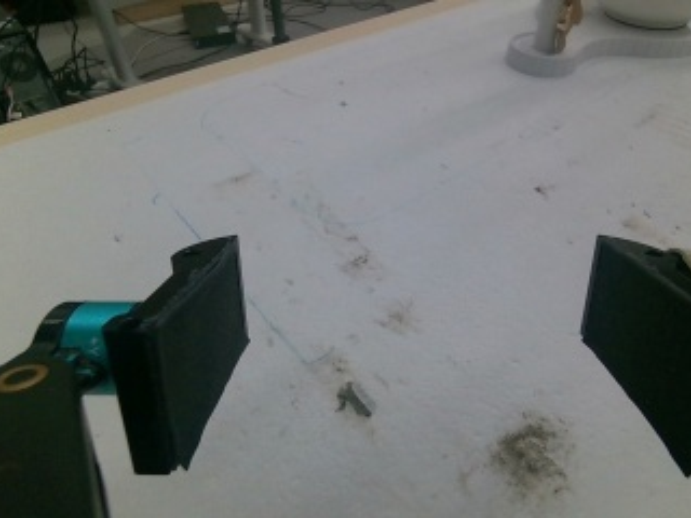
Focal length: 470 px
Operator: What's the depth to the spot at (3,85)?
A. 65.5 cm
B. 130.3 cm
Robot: B. 130.3 cm
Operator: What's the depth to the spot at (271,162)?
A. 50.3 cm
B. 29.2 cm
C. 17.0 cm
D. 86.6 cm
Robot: B. 29.2 cm
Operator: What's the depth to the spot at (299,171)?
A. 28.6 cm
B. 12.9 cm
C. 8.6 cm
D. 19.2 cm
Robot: A. 28.6 cm
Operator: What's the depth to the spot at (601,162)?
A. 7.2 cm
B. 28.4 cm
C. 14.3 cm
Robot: B. 28.4 cm
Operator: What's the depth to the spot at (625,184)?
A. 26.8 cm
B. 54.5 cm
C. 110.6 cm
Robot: A. 26.8 cm
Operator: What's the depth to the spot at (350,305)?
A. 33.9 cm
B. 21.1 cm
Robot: B. 21.1 cm
